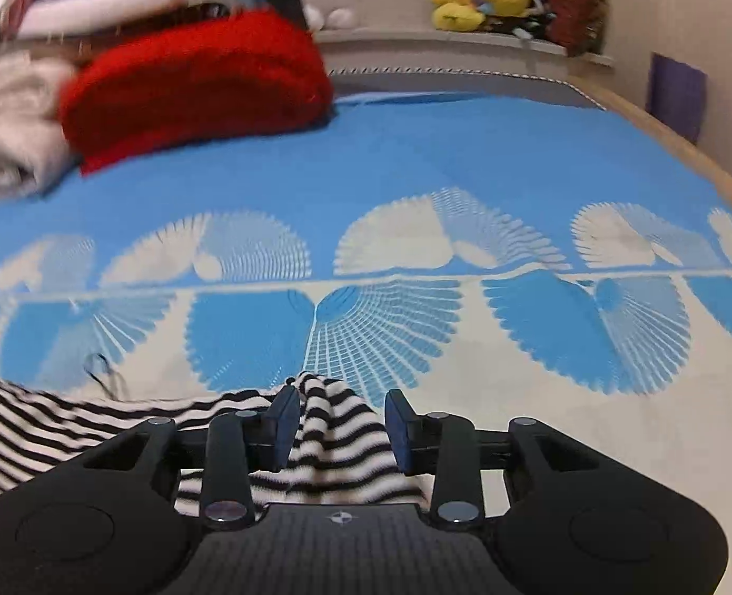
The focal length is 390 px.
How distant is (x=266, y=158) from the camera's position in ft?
2.13

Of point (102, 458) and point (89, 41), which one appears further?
point (89, 41)

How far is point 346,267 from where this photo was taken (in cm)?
41.8

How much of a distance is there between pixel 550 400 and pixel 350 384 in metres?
0.16

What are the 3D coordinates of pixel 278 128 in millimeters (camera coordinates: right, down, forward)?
(-171, -339, 726)

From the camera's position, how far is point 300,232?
47.1 cm

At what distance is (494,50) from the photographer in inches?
39.80

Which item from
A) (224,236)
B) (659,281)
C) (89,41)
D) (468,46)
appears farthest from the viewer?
(468,46)

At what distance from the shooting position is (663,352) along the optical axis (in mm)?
305

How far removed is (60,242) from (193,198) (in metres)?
0.25

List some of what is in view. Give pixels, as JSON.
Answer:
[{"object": "striped garment", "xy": [336, 426]}, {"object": "purple box", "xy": [674, 91]}]

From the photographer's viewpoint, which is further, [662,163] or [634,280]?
[662,163]

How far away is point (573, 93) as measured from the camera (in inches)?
37.67

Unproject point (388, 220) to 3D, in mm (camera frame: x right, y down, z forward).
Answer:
(28, -94, 478)

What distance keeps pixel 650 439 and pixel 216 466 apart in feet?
1.07

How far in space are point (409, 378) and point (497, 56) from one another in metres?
1.15

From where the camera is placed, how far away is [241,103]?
0.67 metres

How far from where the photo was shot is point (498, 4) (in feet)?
3.15
